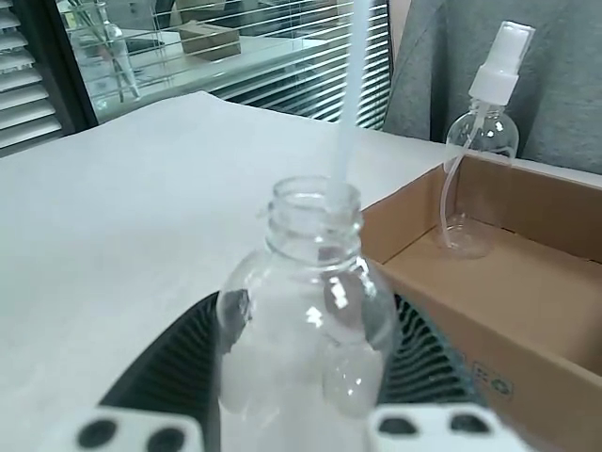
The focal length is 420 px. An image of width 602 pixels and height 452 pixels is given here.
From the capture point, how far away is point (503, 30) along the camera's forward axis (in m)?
0.239

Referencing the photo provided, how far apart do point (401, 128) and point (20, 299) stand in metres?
0.472

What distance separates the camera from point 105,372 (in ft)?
0.858

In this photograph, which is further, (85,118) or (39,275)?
(85,118)

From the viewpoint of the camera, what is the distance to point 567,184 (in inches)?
11.18

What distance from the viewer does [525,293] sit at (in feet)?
0.947

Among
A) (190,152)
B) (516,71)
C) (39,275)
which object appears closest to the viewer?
(516,71)

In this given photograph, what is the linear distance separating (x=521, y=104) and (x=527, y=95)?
0.012 meters

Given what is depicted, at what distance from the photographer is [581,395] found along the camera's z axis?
0.557 feet

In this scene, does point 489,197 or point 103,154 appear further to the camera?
point 103,154

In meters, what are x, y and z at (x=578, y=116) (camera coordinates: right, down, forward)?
(0.259, -0.105, 0.406)

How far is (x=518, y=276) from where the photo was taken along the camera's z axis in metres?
0.302

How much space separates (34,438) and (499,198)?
32.3 centimetres

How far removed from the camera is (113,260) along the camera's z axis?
35.7 centimetres

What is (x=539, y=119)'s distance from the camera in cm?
44.3

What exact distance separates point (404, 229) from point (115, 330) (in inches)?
8.66

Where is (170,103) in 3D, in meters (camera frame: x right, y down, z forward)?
(-0.220, -0.198, 0.685)

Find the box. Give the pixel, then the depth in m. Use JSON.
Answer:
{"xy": [537, 301], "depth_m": 0.282}
